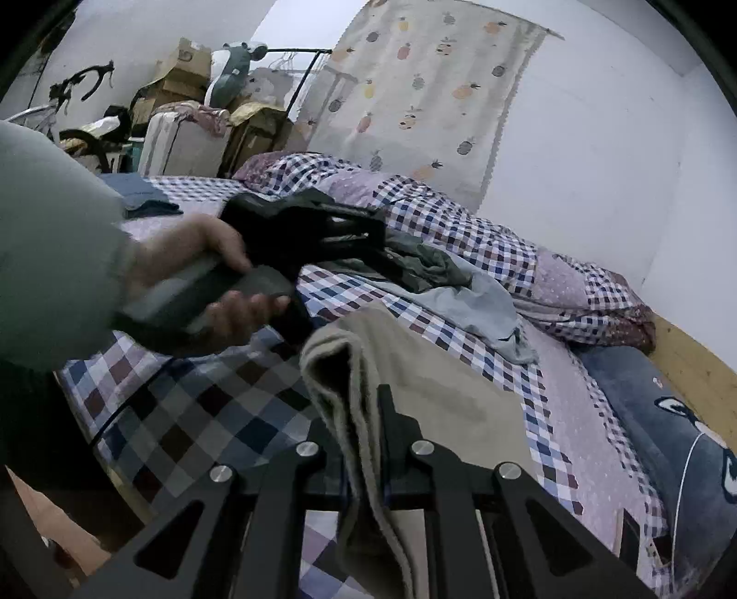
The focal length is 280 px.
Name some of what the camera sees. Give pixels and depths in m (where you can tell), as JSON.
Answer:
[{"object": "pale grey-blue garment", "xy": [475, 304], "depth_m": 0.660}, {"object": "beige cloth garment", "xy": [442, 396]}, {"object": "dark blue plush blanket", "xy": [645, 415]}, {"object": "crumpled dark olive green garment", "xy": [424, 267], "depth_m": 0.664}, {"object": "checked sheet", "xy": [194, 415], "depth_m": 0.183}]

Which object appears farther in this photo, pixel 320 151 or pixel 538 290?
pixel 320 151

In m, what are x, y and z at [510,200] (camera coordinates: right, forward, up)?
(0.724, 1.181, 0.595)

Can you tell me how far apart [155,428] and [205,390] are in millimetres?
55

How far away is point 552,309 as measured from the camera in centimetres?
84.1

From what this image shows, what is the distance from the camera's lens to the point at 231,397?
8.06 inches

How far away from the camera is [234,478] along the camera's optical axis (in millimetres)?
63

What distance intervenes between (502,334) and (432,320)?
0.19 metres

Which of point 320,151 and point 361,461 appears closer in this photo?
point 361,461

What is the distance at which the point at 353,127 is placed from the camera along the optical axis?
53.84 inches

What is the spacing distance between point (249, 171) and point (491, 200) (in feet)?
3.71

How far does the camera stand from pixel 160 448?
15.7 centimetres

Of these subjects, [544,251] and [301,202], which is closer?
[301,202]

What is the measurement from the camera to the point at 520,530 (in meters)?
0.04

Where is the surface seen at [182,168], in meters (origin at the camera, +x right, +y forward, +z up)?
(-0.886, 1.022, 0.739)

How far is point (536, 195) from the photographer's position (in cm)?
112.0

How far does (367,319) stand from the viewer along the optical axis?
11.58 inches

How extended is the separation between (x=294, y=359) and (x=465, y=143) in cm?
144.8
